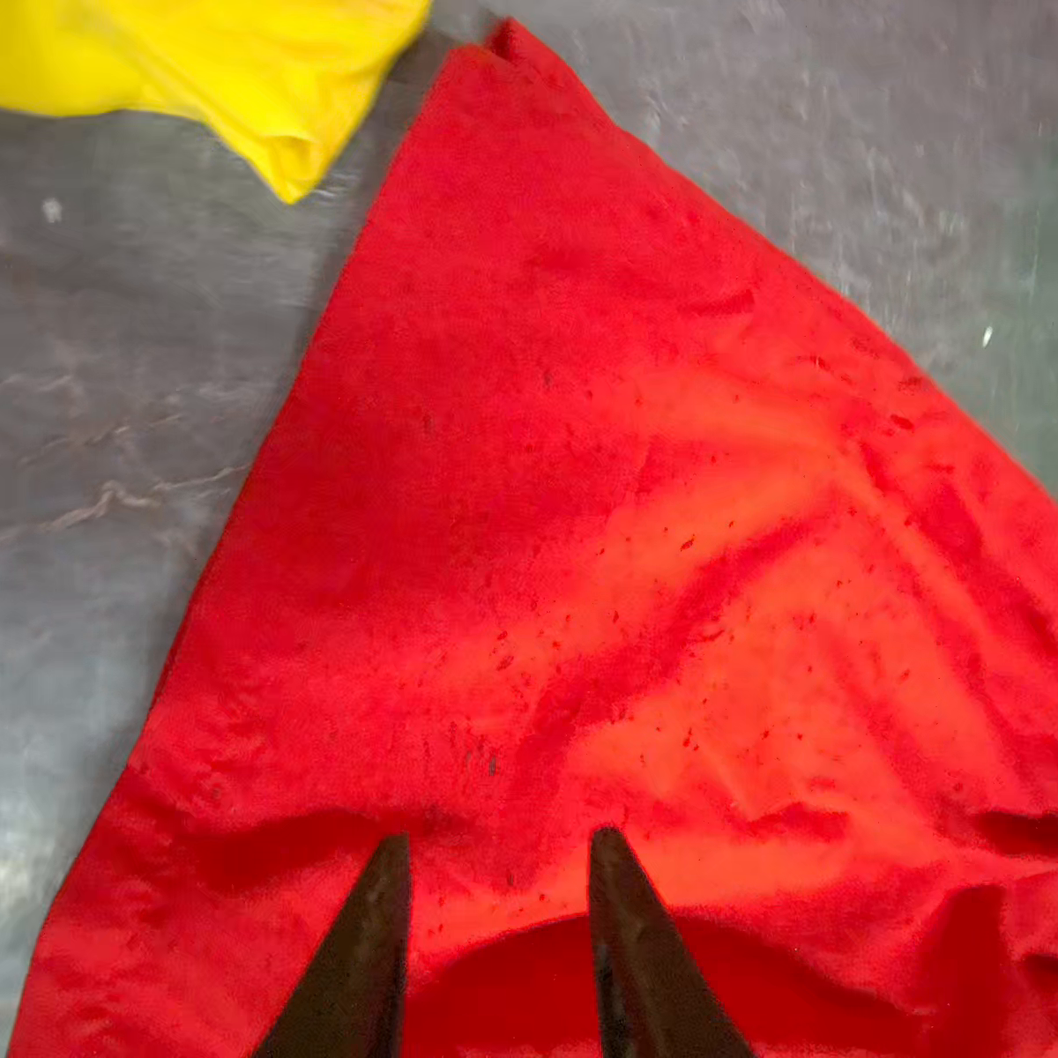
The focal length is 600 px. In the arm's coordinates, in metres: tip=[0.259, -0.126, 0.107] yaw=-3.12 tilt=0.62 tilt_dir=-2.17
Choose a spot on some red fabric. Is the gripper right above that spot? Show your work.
Red fabric: at (632, 563)
Going straight down, the gripper lands at: (371, 706)
Offset right in the picture ≈ 0.098 m
Offset up in the picture ≈ 0.040 m
Picture right, in the arm's axes = (cos(yaw), sin(yaw)) = (cos(-3.12), sin(-3.12)) = (-1.000, -0.022)
Picture up, in the arm's axes = (-sin(yaw), cos(yaw)) = (0.022, -1.000)
Move = offset right × picture right + offset up × picture up = 0.098 × (-1.000, -0.022) + 0.040 × (0.022, -1.000) = (-0.097, -0.042) m
Goal = tip + move = (0.259, -0.126) + (-0.097, -0.042) = (0.162, -0.168) m
Distance to move = √((-0.097)² + (-0.042)²) = 0.106 m
Lined up (within 0.02 m)? 0.106 ≥ 0.02, so no
